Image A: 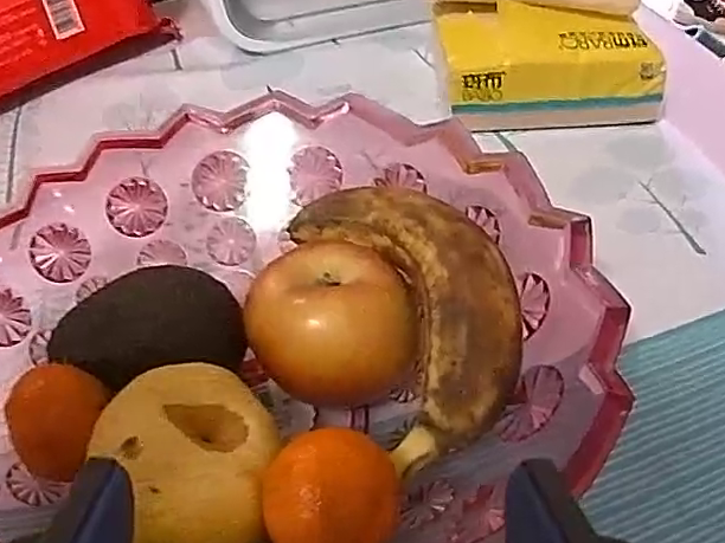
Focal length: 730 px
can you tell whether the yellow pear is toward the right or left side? left
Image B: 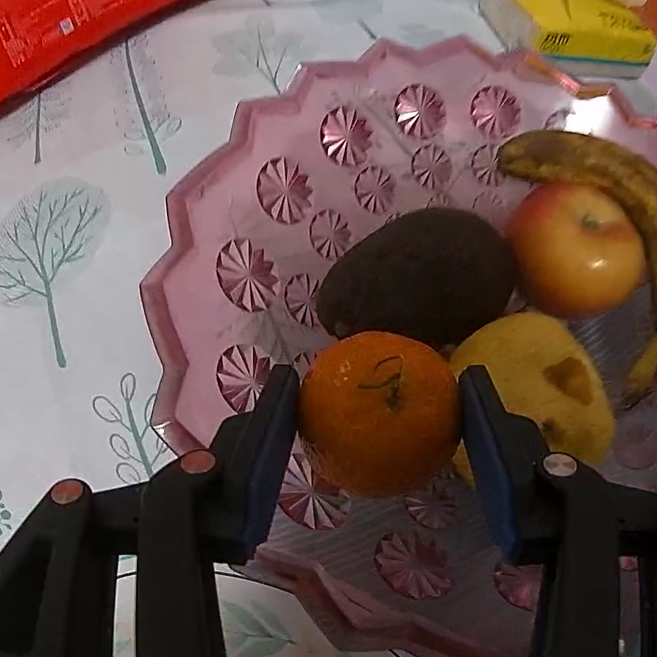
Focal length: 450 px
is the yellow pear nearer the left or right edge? right
